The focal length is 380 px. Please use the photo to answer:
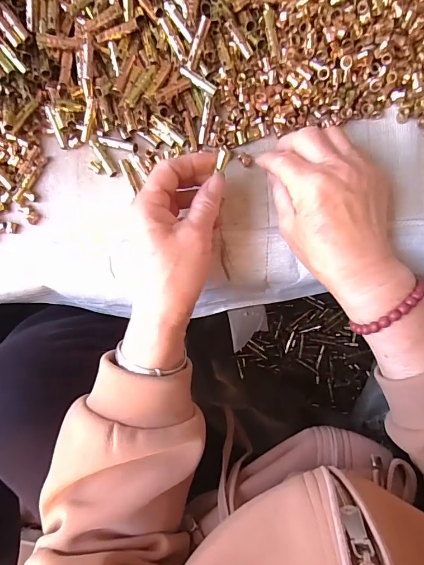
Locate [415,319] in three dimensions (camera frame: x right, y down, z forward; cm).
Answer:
(14.4, 2.6, 26.8)

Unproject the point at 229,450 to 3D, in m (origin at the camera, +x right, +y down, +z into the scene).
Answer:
(0.017, 0.164, 0.370)

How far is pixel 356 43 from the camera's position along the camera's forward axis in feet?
0.98

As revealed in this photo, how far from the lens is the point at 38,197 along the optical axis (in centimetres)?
36.3

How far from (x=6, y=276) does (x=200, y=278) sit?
209 mm

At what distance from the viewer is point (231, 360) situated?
658 mm

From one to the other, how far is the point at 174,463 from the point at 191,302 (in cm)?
11.8

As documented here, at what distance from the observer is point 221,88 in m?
0.33

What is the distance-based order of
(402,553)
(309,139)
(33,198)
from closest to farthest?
(402,553), (309,139), (33,198)

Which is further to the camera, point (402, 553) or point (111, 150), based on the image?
point (111, 150)

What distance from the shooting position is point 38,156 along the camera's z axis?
0.36 metres

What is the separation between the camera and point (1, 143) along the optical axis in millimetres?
357

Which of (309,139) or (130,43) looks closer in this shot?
(309,139)

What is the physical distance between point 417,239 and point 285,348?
36.7cm

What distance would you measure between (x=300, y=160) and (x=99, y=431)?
241 millimetres

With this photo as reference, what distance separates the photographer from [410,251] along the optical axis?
1.020 ft

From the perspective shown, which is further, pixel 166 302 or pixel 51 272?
pixel 51 272

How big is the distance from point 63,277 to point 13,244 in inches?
2.40

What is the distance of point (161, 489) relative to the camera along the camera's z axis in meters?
0.27

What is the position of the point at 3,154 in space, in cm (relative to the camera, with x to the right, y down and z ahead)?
(-19.7, -12.1, 35.8)

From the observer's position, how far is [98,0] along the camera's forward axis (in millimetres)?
327

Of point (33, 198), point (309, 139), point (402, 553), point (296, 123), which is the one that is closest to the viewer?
point (402, 553)

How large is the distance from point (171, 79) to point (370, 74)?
16.5 cm
